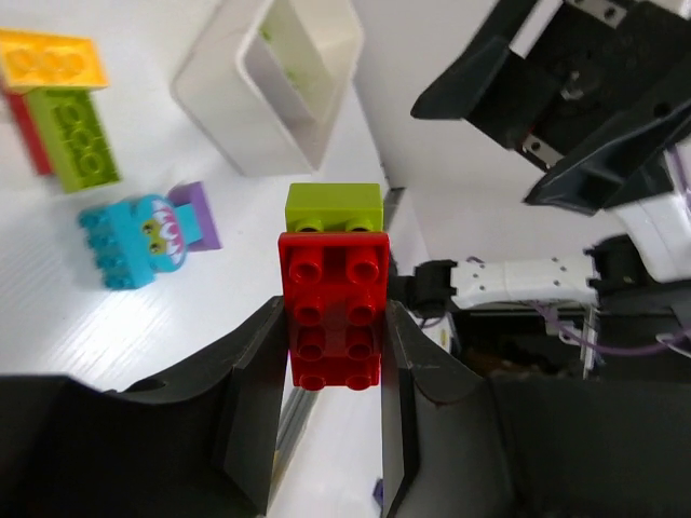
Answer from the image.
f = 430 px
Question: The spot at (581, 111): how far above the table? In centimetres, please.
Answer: 32.6

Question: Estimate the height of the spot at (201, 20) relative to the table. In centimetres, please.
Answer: 0.0

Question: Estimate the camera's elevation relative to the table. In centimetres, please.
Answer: 31.2

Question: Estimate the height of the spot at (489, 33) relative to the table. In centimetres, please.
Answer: 28.3

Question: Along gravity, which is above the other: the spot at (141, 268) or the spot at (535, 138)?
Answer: spot at (535, 138)

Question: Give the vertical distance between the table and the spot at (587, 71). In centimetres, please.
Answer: 33.0

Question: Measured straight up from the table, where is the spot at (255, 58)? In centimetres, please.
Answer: 5.0

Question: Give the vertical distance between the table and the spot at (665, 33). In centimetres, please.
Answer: 36.6

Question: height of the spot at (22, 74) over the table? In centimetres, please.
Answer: 4.2

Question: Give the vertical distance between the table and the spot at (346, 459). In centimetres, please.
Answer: 0.0

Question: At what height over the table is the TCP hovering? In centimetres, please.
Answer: 23.5

